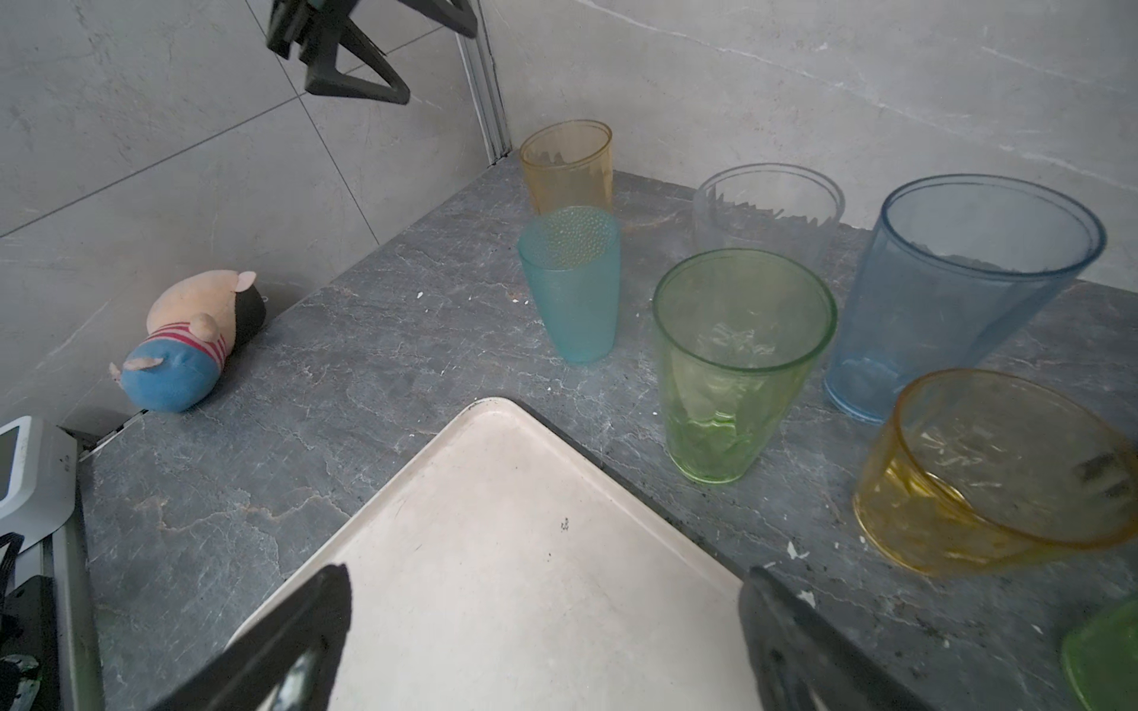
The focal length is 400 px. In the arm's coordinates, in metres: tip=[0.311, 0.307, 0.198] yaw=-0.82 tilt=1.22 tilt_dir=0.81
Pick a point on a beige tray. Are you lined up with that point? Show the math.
Beige tray: pixel (531, 596)
Spot straight below the gripper: (605, 685)
Offset right in the image ≈ -0.045 m
Offset up in the image ≈ 0.044 m
Image right, in the arm's axes = (cos(yaw), sin(yaw)) = (cos(-0.82), sin(-0.82)) = (0.682, -0.731)
Image up, in the arm's axes = (-sin(yaw), cos(yaw)) = (0.731, 0.682)
Move = offset right * image right + offset up * image up = -0.045 * (0.682, -0.731) + 0.044 * (0.731, 0.682) = (0.001, 0.063) m
New position = tip + move = (0.311, 0.307) + (0.001, 0.063) = (0.312, 0.370) m
Length of the move = sqrt(0.001^2 + 0.063^2) = 0.063 m
Lined up (within 0.02 m)? 0.063 >= 0.02, so no
